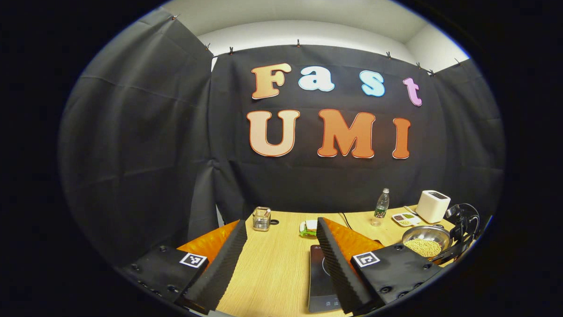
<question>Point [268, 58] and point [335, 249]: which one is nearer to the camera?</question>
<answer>point [335, 249]</answer>
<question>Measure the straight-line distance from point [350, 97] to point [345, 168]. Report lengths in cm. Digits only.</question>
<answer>51.7</answer>
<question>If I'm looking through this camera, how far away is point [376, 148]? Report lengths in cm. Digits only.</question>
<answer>81.0</answer>
